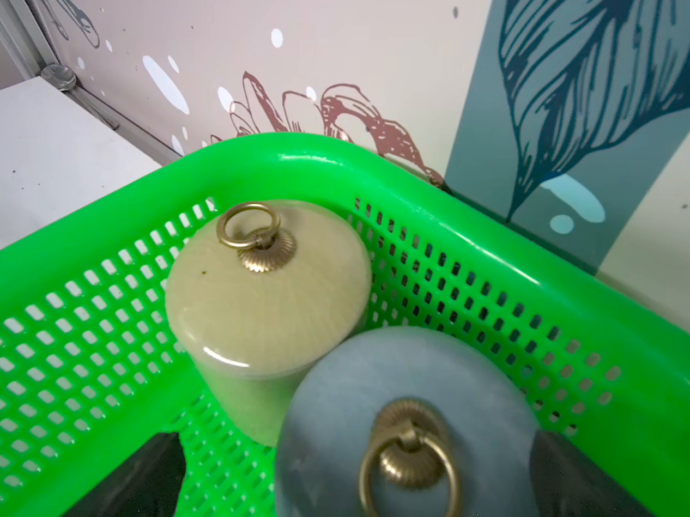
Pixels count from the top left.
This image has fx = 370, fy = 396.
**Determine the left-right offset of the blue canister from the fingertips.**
2.5 cm right

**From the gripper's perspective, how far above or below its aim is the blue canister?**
0.8 cm down

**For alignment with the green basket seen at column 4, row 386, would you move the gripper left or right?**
left

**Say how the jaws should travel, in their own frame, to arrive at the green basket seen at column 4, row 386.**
14.0 cm left / 2.6 cm down / 4.3 cm forward

